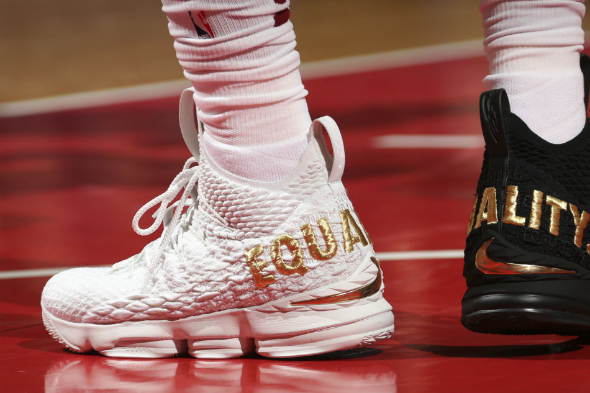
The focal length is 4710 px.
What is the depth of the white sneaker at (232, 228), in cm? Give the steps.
Opposite edges: (41, 306), (392, 308)
Real size parallel to the image plane: about 30.3 cm
Size in pixels = sqrt((392 - 41)^2 + (308 - 306)^2) = 351 px
Depth = focal length * real size / size in pixels = 4710 * 30.3 / 351 = 406.6 cm
